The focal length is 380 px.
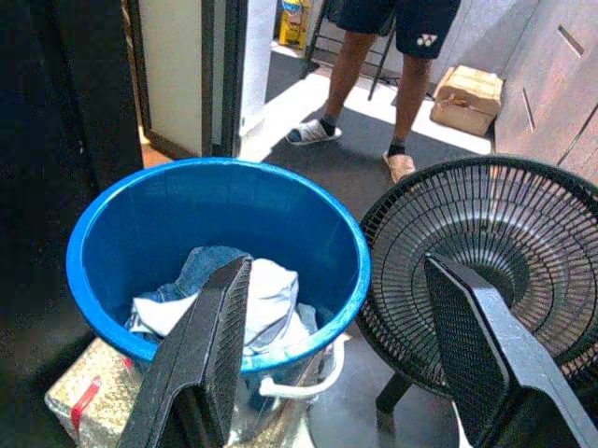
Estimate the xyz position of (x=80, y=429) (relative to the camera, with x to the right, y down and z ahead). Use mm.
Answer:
(-309, 296, 543)

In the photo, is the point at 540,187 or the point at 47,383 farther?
the point at 47,383

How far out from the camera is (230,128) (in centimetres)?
134.0

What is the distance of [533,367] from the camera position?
0.226 feet

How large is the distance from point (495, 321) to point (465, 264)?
1.441 ft

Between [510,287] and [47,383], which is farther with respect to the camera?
[47,383]

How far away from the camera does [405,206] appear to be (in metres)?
0.487

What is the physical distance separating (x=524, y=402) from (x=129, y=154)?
24.04 inches

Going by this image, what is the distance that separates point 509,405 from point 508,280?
462 millimetres

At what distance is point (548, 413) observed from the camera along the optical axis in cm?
6.5

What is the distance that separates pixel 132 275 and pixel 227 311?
47.0 centimetres

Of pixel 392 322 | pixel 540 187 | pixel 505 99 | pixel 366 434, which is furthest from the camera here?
pixel 505 99

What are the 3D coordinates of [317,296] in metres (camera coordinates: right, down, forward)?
(0.025, 0.104, 0.526)

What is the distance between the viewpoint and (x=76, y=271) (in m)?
0.344

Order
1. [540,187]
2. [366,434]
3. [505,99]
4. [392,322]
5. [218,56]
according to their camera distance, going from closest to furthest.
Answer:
[540,187]
[392,322]
[366,434]
[218,56]
[505,99]

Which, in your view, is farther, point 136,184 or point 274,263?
point 274,263

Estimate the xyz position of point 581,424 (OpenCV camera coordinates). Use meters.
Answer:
(0.047, 0.034, 0.064)

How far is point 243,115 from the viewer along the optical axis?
1.378 meters

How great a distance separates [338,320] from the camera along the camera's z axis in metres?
0.354

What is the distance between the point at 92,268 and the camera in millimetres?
392

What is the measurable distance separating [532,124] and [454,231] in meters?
1.127

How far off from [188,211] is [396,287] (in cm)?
30.7

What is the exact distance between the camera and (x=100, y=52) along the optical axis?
18.25 inches
